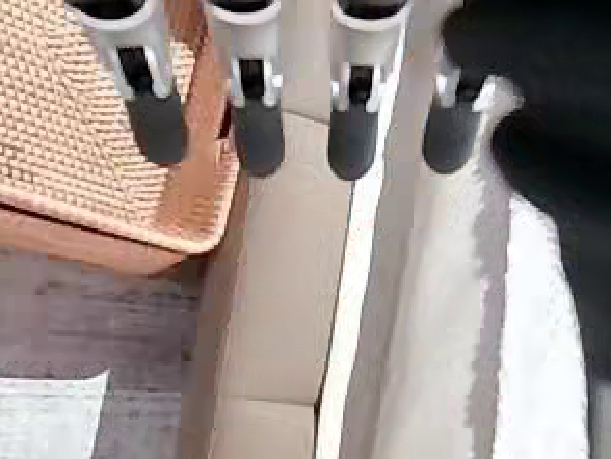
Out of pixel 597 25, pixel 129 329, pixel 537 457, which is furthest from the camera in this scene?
pixel 129 329

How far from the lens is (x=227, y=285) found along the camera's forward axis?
21.22 inches

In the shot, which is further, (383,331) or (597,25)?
(383,331)

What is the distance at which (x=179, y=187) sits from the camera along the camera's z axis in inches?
23.85

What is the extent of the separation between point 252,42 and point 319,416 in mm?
378

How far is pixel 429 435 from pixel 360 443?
0.209 feet

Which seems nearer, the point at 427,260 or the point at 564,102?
the point at 564,102

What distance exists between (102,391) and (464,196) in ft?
1.384

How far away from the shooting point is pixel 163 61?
0.143m

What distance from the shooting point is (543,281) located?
1.337ft

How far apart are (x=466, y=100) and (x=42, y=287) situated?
2.014ft

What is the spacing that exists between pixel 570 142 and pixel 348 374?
433 millimetres

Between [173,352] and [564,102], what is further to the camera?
[173,352]

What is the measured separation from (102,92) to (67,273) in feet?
0.623

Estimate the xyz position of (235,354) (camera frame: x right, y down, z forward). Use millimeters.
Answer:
(-55, 97, 500)

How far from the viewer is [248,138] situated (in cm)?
17.1

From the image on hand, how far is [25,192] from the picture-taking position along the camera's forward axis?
54.1 centimetres

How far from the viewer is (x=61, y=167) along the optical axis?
1.901ft

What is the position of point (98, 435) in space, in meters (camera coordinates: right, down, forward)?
(-0.216, 0.213, 0.654)

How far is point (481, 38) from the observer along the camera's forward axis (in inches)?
2.80

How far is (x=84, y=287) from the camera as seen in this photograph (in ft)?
2.262

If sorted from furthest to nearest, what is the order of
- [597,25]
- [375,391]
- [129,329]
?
[129,329] → [375,391] → [597,25]

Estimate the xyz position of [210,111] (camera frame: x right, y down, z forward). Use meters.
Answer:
(-0.084, -0.102, 0.621)
